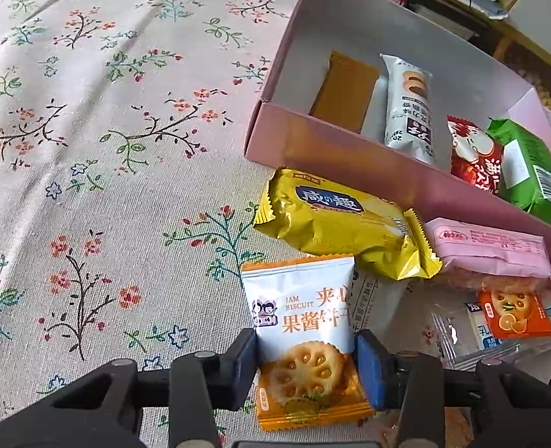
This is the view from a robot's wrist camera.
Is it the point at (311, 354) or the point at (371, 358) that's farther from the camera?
the point at (311, 354)
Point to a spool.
This photo doesn't show any spool.
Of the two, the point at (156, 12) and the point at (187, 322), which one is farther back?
the point at (156, 12)
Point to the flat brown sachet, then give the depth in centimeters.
(344, 91), 24.4 cm
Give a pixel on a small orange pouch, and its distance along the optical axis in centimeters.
(514, 314), 18.0 cm
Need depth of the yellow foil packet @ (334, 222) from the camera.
16.1 cm
